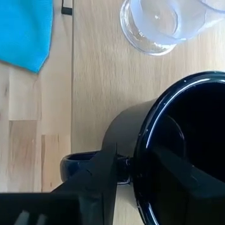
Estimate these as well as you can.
**Question:** For the next grasp on the black mug at pixel (217, 146), shift left or shift right? Answer in a sentence.
**Answer:** In the photo, the black mug at pixel (217, 146) is found to the right of the gripper.

**Question:** How far ahead of your fingertips is the black mug at pixel (217, 146), counting only the way the gripper faces? Roughly is fine. Answer in a sentence.
**Answer:** The fingertips would draw level with the black mug at pixel (217, 146) after a forward move of 4 centimetres.

